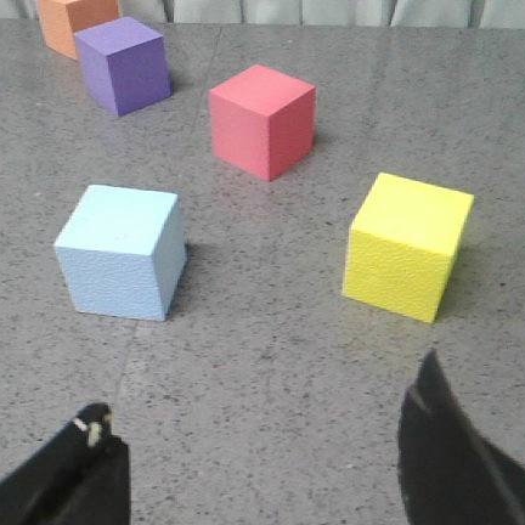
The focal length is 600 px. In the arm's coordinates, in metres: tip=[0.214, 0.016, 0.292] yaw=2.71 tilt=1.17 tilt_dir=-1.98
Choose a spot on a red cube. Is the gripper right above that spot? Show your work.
Red cube: pixel (263, 109)
Going straight down, the gripper lands: below the picture
Error right in the picture ≈ 0.002 m
Error up in the picture ≈ 0.352 m
Picture right, in the arm's axes = (cos(yaw), sin(yaw)) = (cos(2.71), sin(2.71)) = (-0.908, 0.418)
Picture up, in the arm's axes = (-sin(yaw), cos(yaw)) = (-0.418, -0.908)
Move = error right × picture right + error up × picture up = 0.002 × (-0.908, 0.418) + 0.352 × (-0.418, -0.908) = (-0.149, -0.319) m
Target = tip + move = (0.214, 0.016) + (-0.149, -0.319) = (0.065, -0.303) m
Distance to move = √((-0.149)² + (-0.319)²) = 0.352 m
Lined up (within 0.02 m)? 0.352 ≥ 0.02, so no
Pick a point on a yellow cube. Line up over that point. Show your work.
Yellow cube: pixel (408, 224)
Going straight down, the gripper lands: below the picture
Error right in the picture ≈ 0.084 m
Error up in the picture ≈ 0.216 m
Picture right, in the arm's axes = (cos(yaw), sin(yaw)) = (cos(2.71), sin(2.71)) = (-0.908, 0.418)
Picture up, in the arm's axes = (-sin(yaw), cos(yaw)) = (-0.418, -0.908)
Move = error right × picture right + error up × picture up = 0.084 × (-0.908, 0.418) + 0.216 × (-0.418, -0.908) = (-0.167, -0.161) m
Target = tip + move = (0.214, 0.016) + (-0.167, -0.161) = (0.047, -0.145) m
Distance to move = √((-0.167)² + (-0.161)²) = 0.232 m
Already lined up (within 0.02 m)? 0.232 ≥ 0.02, so no
